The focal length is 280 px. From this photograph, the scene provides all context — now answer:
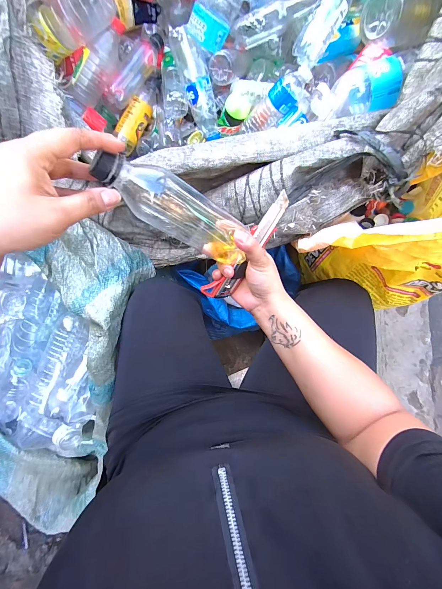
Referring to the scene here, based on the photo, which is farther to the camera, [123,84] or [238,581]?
[123,84]

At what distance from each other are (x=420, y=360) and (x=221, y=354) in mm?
671

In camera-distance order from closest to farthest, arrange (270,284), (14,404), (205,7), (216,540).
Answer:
1. (216,540)
2. (270,284)
3. (205,7)
4. (14,404)

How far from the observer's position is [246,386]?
519mm

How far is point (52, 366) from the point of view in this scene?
600 millimetres

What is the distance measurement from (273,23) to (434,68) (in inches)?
16.00

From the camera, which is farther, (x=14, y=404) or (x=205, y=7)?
(x=14, y=404)

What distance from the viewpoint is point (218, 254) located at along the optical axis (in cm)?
36.8

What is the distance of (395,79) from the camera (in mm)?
472

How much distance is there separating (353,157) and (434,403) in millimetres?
899

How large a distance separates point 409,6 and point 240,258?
668 millimetres

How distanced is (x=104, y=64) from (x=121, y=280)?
19.32 inches

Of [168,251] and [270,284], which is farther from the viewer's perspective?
[168,251]

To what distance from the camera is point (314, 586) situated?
0.514 feet

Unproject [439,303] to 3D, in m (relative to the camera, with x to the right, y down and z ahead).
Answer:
(0.783, 0.034, 0.994)

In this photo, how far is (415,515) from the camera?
0.574ft

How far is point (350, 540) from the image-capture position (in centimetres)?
16.7

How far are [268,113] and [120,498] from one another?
71.3 cm

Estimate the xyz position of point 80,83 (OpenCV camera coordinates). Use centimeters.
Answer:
(-31.3, -47.1, 61.9)

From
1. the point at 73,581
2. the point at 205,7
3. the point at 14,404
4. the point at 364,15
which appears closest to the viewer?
the point at 73,581

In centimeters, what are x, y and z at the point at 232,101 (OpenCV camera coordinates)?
(2.6, -44.2, 63.2)

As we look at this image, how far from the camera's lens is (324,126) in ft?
1.625

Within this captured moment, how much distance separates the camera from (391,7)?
42.8 cm
